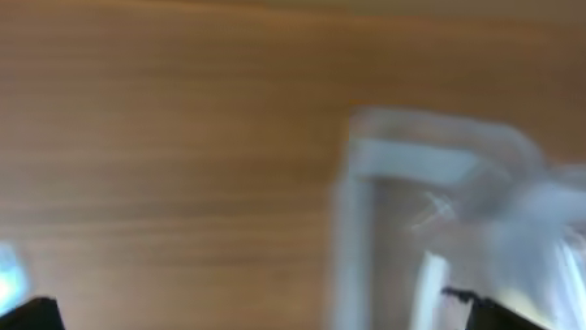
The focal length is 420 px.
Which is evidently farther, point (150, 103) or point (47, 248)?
point (150, 103)

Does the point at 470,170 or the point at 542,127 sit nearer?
the point at 470,170

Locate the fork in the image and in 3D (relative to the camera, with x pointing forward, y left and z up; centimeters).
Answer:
(419, 324), at (34.3, -10.1, -12.7)

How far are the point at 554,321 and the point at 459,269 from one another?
83 millimetres

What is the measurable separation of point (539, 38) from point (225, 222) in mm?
418

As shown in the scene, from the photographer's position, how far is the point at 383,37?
46.7cm

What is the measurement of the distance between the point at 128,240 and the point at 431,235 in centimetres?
25.8

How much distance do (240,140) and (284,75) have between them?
87mm

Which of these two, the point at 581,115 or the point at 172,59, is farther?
the point at 581,115

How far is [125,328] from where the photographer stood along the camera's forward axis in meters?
0.307

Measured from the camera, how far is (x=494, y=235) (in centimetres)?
38.4

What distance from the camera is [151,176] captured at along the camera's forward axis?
0.361 metres

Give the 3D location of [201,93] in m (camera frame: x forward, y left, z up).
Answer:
(0.404, 0.089, 0.069)

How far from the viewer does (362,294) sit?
0.347 m

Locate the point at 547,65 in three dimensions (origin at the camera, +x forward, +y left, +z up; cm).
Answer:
(48.6, -28.2, 11.0)

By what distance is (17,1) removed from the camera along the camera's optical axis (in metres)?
0.417

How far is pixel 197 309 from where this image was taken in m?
0.322

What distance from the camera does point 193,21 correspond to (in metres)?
0.439
